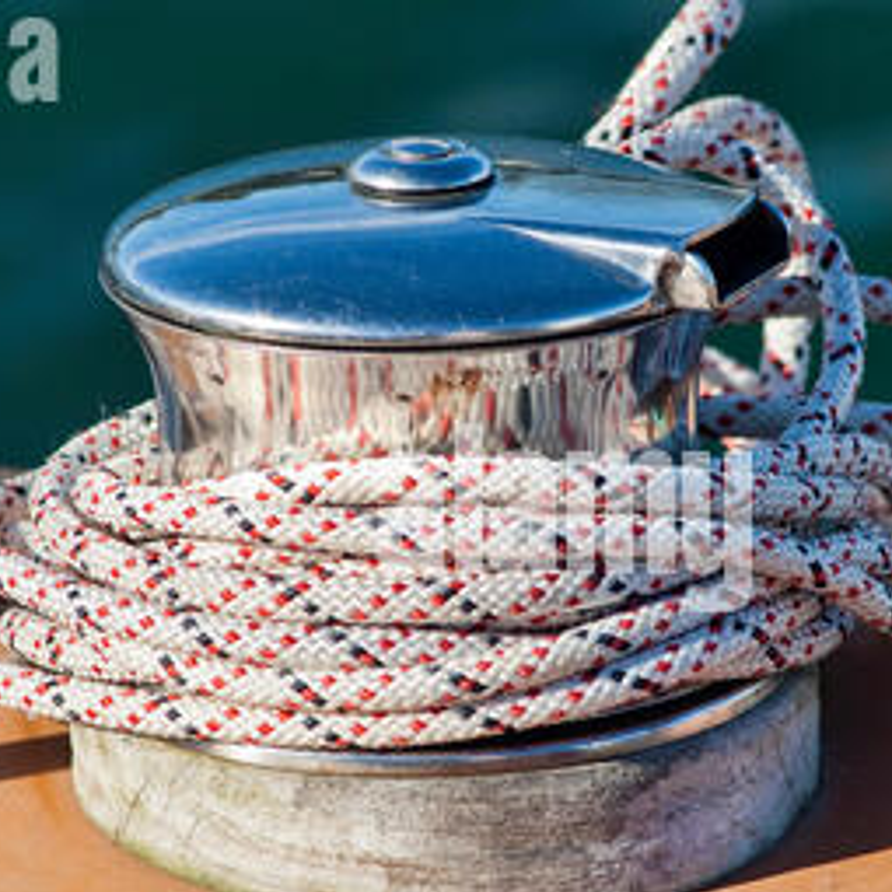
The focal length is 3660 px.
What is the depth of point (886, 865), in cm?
72.7
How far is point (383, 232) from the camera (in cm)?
69.5
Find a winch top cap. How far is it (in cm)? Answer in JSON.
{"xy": [432, 243], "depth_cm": 69.1}
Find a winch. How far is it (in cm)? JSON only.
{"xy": [449, 376], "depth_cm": 68.3}
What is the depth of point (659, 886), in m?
0.712
